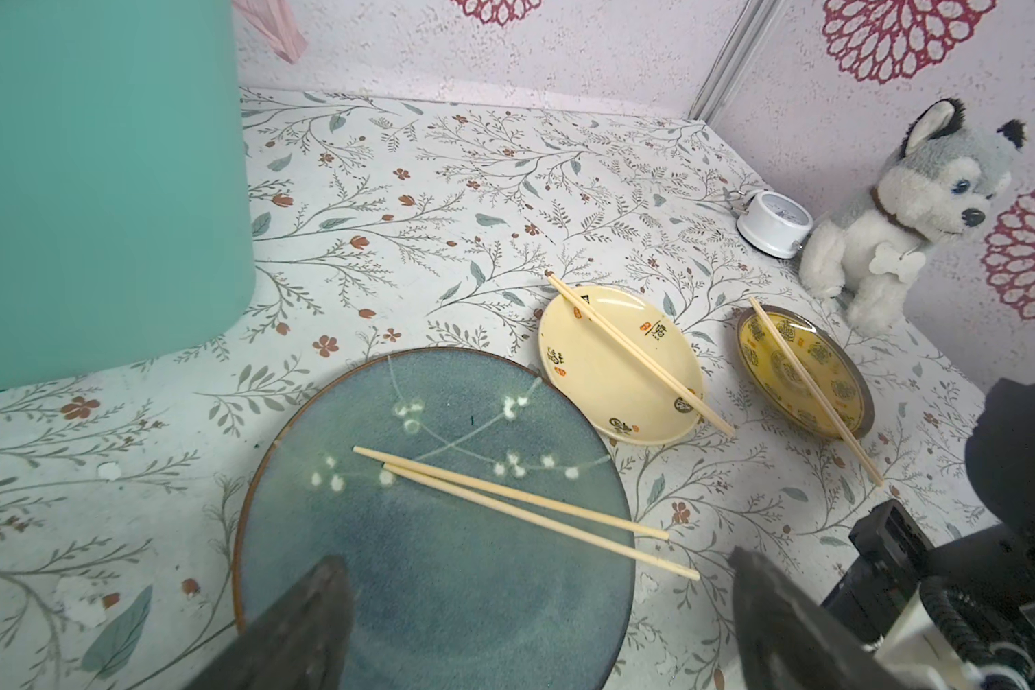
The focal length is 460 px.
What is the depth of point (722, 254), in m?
0.571
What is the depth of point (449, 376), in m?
0.312
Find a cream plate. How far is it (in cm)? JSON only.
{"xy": [620, 396], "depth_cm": 37.1}
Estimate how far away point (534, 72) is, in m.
0.663
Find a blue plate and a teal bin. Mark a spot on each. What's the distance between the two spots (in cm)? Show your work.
Blue plate: pixel (492, 607), depth ≈ 24.6 cm
Teal bin: pixel (90, 239), depth ≈ 20.5 cm
Gap in the image plane ≈ 24.9 cm
Depth gap = 24.6 - 20.5 = 4.1 cm
Distance = √(gap in the image plane² + depth gap²) = √(24.9² + 4.1²) = 25.2 cm
